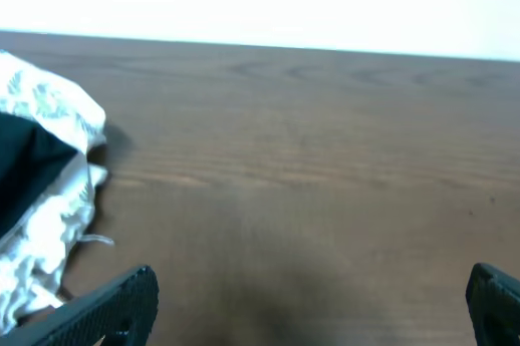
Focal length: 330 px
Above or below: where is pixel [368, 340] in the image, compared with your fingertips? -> Below.
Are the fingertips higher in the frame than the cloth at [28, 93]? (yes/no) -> No.
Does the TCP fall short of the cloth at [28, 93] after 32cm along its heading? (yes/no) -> No.
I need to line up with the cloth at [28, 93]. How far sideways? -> Left by 206mm.
